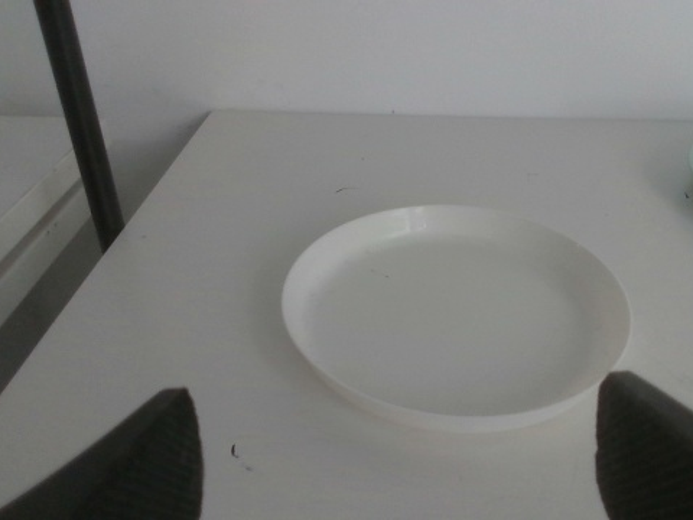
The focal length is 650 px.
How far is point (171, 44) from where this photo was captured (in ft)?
2.052

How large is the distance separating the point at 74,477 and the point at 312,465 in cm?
22.0

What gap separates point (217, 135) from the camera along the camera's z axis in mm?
623

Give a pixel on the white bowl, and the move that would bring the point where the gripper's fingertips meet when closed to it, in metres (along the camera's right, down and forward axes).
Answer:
(455, 315), offset (0.053, 0.001, 0.261)

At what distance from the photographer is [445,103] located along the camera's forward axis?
62.0 centimetres

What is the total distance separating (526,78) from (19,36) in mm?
479

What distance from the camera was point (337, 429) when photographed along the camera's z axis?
0.313m

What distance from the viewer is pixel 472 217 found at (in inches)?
17.60

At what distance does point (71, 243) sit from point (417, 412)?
1.354 ft

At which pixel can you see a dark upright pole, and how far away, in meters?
(80,123), 0.437 meters

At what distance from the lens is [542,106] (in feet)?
1.996

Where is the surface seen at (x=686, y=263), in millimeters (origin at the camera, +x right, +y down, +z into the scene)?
(222, 2, 418)

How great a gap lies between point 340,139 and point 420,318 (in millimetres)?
272

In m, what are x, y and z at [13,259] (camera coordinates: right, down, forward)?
(-0.247, -0.001, 0.505)

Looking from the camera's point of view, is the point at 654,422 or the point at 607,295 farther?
the point at 607,295

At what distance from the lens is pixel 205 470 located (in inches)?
11.68

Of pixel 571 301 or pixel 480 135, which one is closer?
pixel 571 301

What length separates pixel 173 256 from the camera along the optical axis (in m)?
0.447

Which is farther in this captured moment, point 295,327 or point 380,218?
point 380,218
